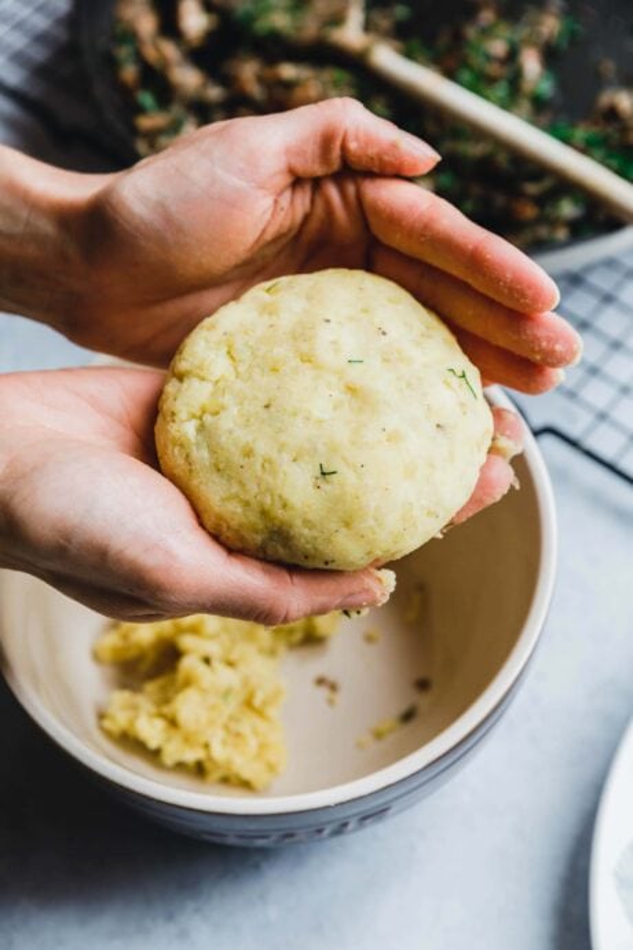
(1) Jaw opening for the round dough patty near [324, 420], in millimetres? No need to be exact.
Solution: 110
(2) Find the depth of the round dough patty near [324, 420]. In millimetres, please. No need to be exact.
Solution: 525
